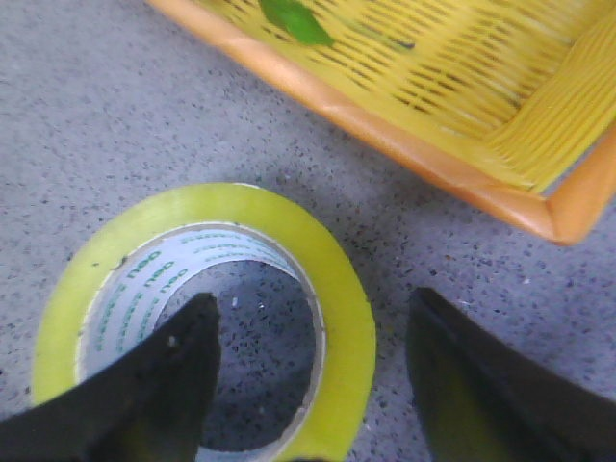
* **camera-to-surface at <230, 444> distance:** 7.2 inches.
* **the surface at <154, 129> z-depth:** 9.1 inches.
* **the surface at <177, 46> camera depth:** 9.7 inches.
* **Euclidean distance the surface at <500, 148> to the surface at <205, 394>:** 5.6 inches.
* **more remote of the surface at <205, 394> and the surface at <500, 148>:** The surface at <500, 148>.
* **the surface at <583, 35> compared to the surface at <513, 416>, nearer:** The surface at <513, 416>.
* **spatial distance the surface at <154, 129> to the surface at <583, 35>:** 7.9 inches.
